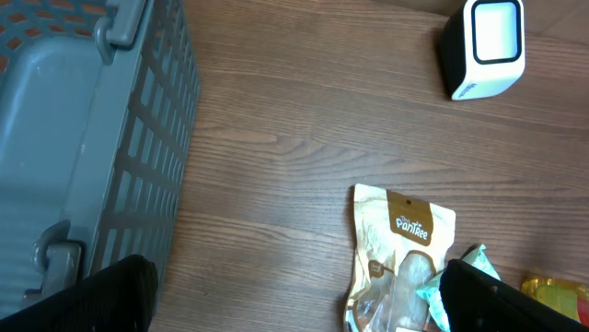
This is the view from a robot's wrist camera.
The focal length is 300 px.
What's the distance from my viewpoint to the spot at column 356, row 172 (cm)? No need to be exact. about 42 cm
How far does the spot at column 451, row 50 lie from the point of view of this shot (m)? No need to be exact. about 0.43 m
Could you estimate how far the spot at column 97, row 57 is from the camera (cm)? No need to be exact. about 40 cm
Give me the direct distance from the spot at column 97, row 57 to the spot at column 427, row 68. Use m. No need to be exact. about 0.48 m
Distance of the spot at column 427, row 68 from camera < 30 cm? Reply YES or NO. NO
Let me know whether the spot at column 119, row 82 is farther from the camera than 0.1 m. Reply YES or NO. YES
